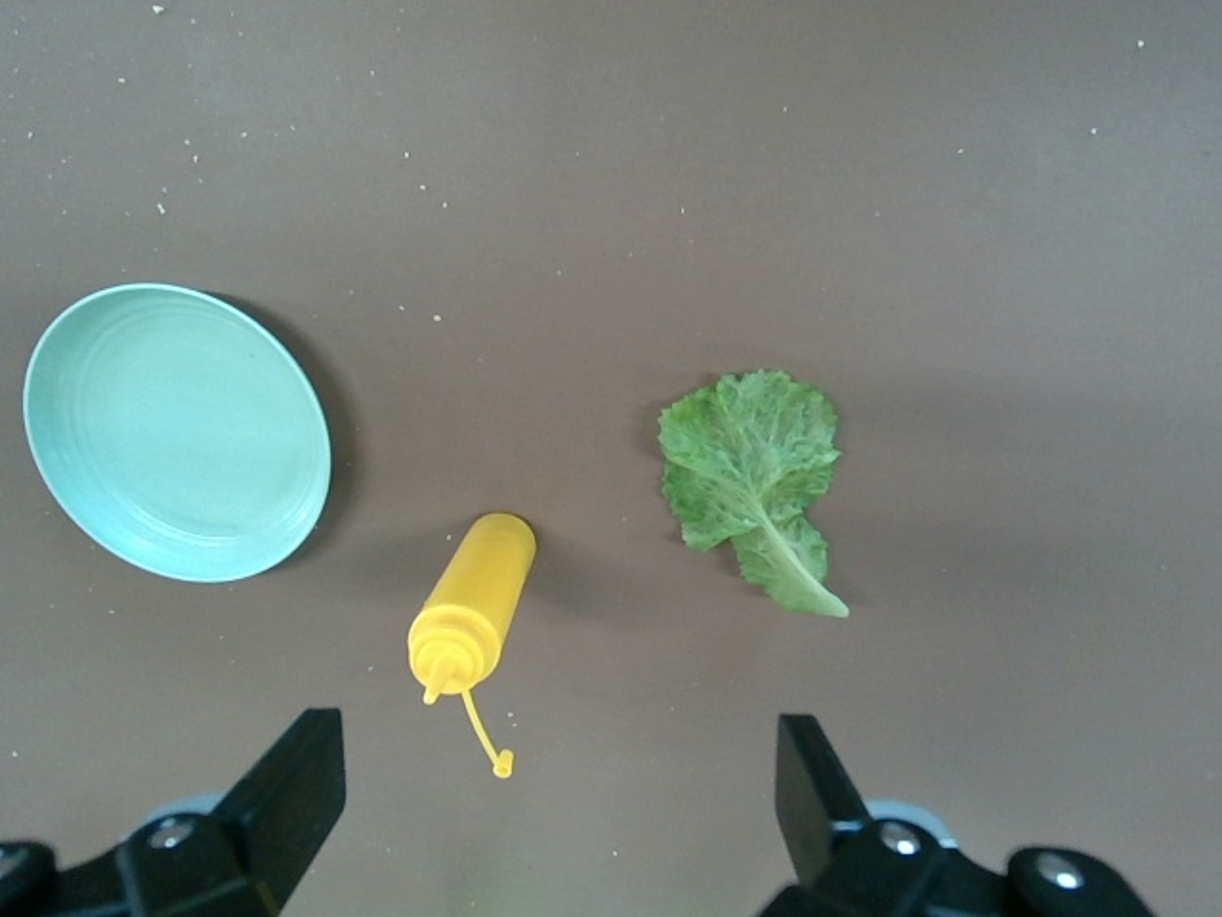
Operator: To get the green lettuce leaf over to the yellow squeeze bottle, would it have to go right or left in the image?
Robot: left
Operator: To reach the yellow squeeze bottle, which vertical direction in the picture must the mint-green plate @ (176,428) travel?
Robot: down
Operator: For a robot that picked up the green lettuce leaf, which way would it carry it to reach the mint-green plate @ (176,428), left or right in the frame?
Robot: left
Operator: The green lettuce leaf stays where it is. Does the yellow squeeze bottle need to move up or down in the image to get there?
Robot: up
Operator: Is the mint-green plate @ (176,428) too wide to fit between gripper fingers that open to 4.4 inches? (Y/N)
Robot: Y.
